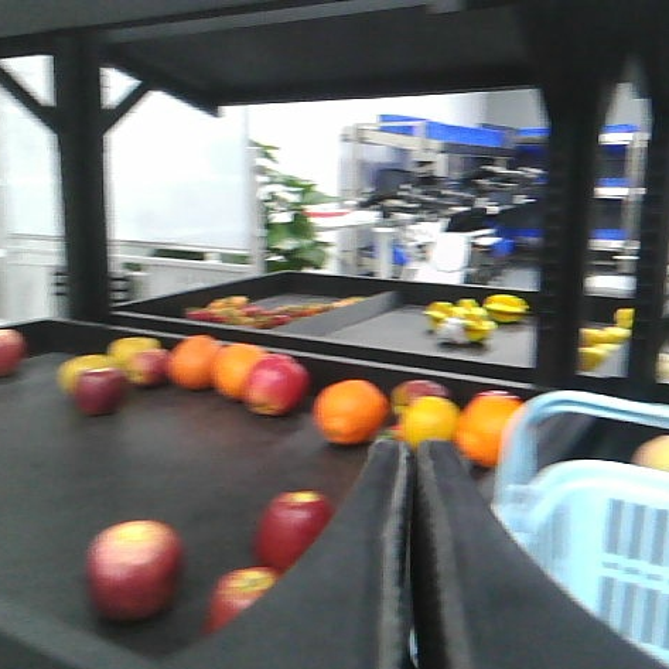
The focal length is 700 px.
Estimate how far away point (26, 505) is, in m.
0.786
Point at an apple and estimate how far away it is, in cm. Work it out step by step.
Location: (136, 555)
Endpoints: (135, 521), (135, 620)
Span in pixels = 620 - 521 = 99 px
Physical span ≈ 7.8 cm
Depth = focal length · physical span / span in pixels = 700 · 7.8 / 99 = 55.2 cm
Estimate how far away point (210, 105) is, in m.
1.748
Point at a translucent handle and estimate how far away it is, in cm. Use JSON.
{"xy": [516, 470], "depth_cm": 44.2}
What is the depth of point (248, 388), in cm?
106.4
